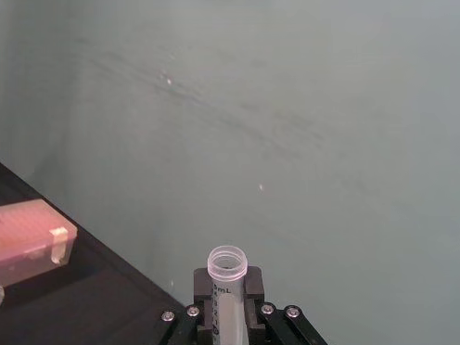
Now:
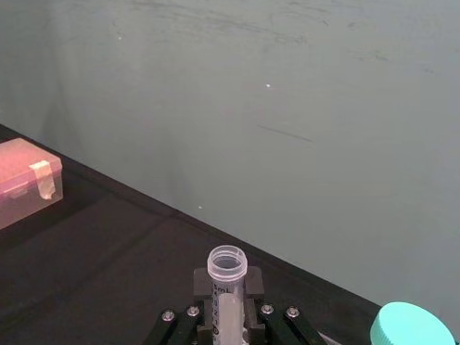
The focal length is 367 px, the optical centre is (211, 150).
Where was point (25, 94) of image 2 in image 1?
[28, 137]
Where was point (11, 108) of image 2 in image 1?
[10, 147]
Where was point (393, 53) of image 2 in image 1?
[373, 185]
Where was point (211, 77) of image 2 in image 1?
[211, 166]
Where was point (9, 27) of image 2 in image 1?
[33, 76]
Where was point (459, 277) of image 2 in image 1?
out of view
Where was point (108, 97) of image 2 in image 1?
[110, 161]
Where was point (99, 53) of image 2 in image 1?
[112, 120]
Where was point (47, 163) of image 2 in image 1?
[66, 231]
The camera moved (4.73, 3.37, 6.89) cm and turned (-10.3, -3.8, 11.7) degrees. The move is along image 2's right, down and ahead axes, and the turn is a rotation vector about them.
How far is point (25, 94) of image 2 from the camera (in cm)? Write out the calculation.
Match in image 1: (28, 137)
Lens distortion: small
Corrected for the turn = (28, 137) rotated by (10.3, 3.8, -11.7) degrees = (50, 106)
Parallax in x = 50 - 25 = 25 px
Pixels from centre = 50 - 211 = -161 px
Depth = (focal length · move right - pixels from centre · move ahead) / parallax = (367 · 4.73 - (-161) · 6.89) / 25 = (1735.91 - (-1109.29)) / 25 = 2845.2 / 25 = 113.8 cm
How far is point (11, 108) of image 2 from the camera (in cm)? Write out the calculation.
Match in image 1: (10, 147)
Lens distortion: small
Corrected for the turn = (10, 147) rotated by (10.3, 3.8, -11.7) degrees = (36, 120)
Parallax in x = 36 - 11 = 25 px
Pixels from centre = 36 - 211 = -175 px
Depth = (focal length · move right - pixels from centre · move ahead) / parallax = (367 · 4.73 - (-175) · 6.89) / 25 = (1735.91 - (-1205.75)) / 25 = 2941.66 / 25 = 117.7 cm
